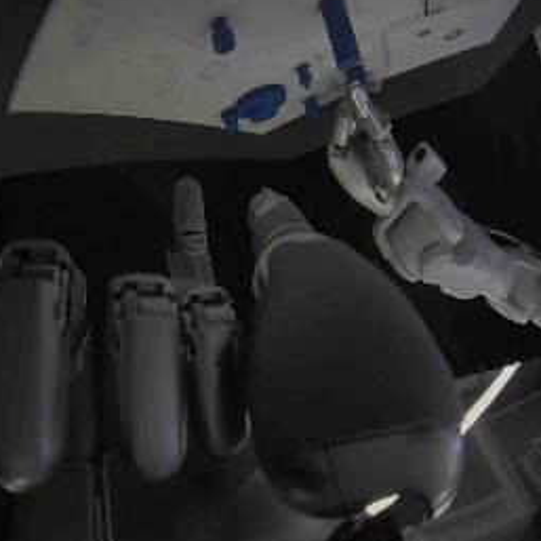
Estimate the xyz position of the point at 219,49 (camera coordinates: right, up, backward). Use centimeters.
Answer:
(-2.8, 10.1, -14.0)

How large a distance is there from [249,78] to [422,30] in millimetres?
181

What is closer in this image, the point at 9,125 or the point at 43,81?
the point at 43,81

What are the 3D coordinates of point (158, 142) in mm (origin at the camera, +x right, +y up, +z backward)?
(-146, 136, -338)

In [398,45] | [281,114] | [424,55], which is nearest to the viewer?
[398,45]

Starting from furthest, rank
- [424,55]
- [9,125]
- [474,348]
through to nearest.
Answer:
[474,348]
[424,55]
[9,125]

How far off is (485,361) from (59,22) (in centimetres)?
161.4

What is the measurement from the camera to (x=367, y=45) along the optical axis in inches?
9.52

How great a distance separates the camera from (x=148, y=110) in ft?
0.780

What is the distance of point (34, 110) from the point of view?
5.83 inches

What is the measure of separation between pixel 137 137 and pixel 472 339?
143.2 centimetres

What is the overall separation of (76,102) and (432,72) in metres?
0.493

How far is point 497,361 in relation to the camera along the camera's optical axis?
1.127 metres

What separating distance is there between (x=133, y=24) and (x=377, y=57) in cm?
26.6

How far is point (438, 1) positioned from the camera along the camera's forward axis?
14.8 centimetres

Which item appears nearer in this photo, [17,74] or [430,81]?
[17,74]

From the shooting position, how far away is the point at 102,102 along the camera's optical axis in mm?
188

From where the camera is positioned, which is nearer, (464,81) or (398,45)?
(398,45)

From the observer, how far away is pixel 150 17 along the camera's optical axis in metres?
0.113

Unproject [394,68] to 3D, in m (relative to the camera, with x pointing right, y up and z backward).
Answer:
(0.168, 0.210, -0.316)

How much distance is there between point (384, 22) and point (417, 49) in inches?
3.61

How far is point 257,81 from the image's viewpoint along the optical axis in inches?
10.40

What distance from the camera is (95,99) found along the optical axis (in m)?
0.180
